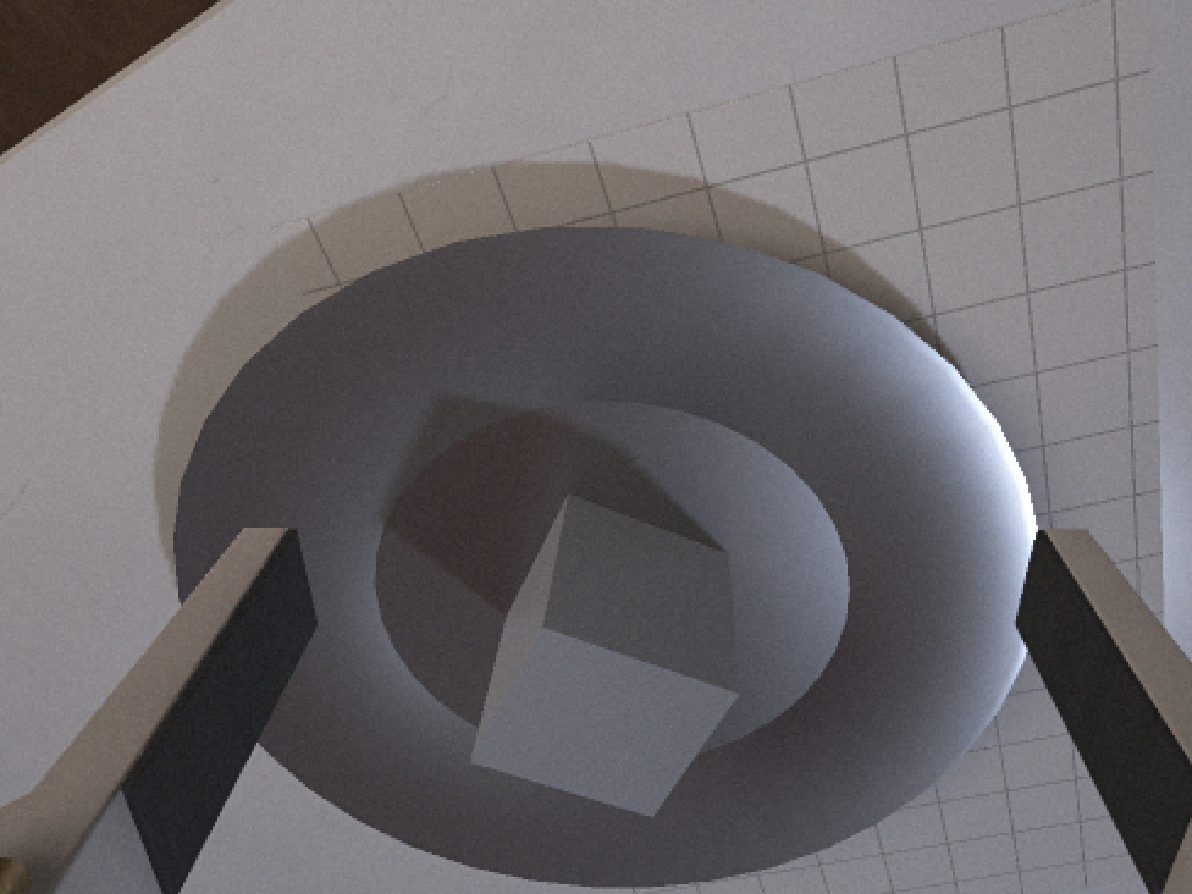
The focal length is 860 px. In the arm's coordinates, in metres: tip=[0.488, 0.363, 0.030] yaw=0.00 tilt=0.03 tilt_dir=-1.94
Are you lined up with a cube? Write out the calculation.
Cube: pixel (611, 660)
Where the gripper would land: (674, 272)
Error right in the picture ≈ -0.014 m
Error up in the picture ≈ -0.085 m
Picture right, in the arm's axes = (cos(yaw), sin(yaw)) = (cos(0.00), sin(0.00)) = (1.000, 0.000)
Picture up, in the arm's axes = (-sin(yaw), cos(yaw)) = (0.000, 1.000)
Move = error right × picture right + error up × picture up = -0.014 × (1.000, 0.000) + (-0.085) × (0.000, 1.000) = (-0.014, -0.085) m
Target = tip + move = (0.488, 0.363) + (-0.014, -0.085) = (0.474, 0.278) m
Length of the move = √((-0.014)² + (-0.085)²) = 0.086 m
Lined up (within 0.02 m)? 0.086 ≥ 0.02, so no
